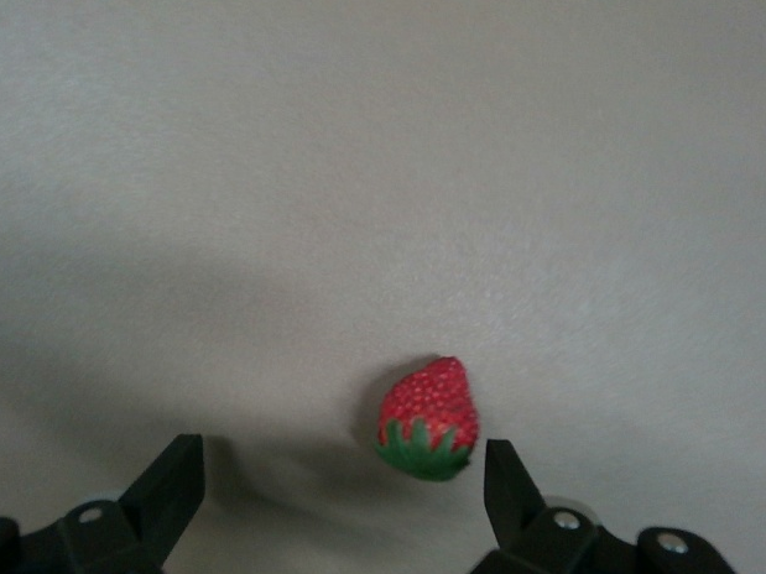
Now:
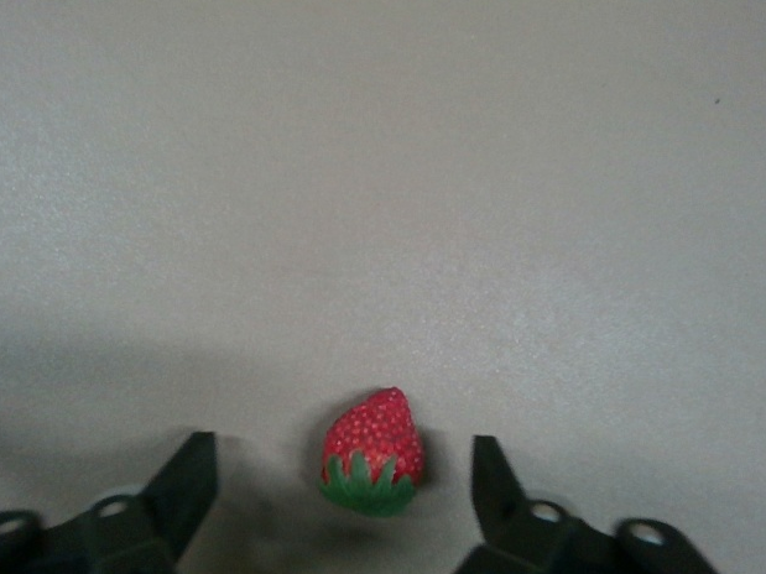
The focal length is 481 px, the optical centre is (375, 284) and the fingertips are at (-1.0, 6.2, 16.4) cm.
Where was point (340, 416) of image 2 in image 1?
[400, 380]
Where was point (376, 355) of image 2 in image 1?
[437, 323]
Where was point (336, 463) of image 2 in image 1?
[396, 427]
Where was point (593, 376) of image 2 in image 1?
[648, 371]
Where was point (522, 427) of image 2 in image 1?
[570, 412]
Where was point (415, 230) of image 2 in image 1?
[493, 202]
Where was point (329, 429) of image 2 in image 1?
[388, 392]
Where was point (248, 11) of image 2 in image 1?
out of view
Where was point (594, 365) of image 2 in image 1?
[651, 360]
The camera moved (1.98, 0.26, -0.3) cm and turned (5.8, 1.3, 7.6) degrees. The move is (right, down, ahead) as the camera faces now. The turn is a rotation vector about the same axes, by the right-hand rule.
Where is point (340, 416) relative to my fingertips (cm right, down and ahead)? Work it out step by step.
Match in image 1: (400, 380)
Lens distortion: small
Corrected for the turn = (400, 380) rotated by (-5.8, -1.3, -7.6) degrees = (406, 428)
Parallax in x = 406 - 340 = 66 px
Pixels from centre = 406 - 375 = 31 px
Depth = (focal length · move right - pixels from centre · move ahead) / parallax = (481 · 1.98 - 31 · (-0.3)) / 66 = (952.38 - (-9.3)) / 66 = 961.68 / 66 = 14.6 cm
Right of the camera = (x - centre x) · depth / focal length = (340 - 375) · 14.6 / 481 = -1.1 cm
Down from the camera = (y - centre y) · depth / focal length = (416 - 284) · 14.6 / 481 = 4.0 cm
Offset = (right, down, depth) - fingertips = (-1.1, 4.0, 14.6) - (-1.0, 6.2, 16.4) = (-0.1, -2.2, -1.8) cm
Between the fingers? no
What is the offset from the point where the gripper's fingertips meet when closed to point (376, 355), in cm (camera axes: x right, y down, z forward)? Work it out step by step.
Match in image 1: (437, 323)
Lens distortion: small
Corrected for the turn = (437, 323) rotated by (-5.8, -1.3, -7.6) degrees = (435, 364)
Parallax in x = 435 - 376 = 59 px
Pixels from centre = 435 - 375 = 60 px
Depth = (focal length · move right - pixels from centre · move ahead) / parallax = (481 · 1.98 - 60 · (-0.3)) / 59 = (952.38 - (-18)) / 59 = 970.38 / 59 = 16.4 cm
Right of the camera = (x - centre x) · depth / focal length = (376 - 375) · 16.4 / 481 = 0.0 cm
Down from the camera = (y - centre y) · depth / focal length = (355 - 284) · 16.4 / 481 = 2.4 cm
Offset = (right, down, depth) - fingertips = (0.0, 2.4, 16.4) - (-1.0, 6.2, 16.4) = (1.0, -3.8, 0.0) cm
Between the fingers? no
